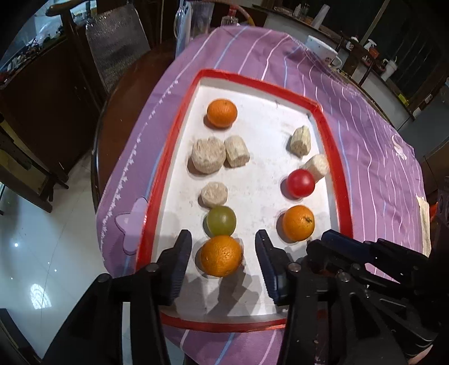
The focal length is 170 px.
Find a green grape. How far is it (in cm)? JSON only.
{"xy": [222, 221], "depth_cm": 13.9}
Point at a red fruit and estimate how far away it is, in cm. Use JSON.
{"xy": [300, 181], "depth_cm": 16.6}
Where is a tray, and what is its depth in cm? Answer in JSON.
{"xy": [234, 303], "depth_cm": 13.2}
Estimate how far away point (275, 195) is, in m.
0.182
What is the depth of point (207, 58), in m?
0.238
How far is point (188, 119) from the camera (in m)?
0.201
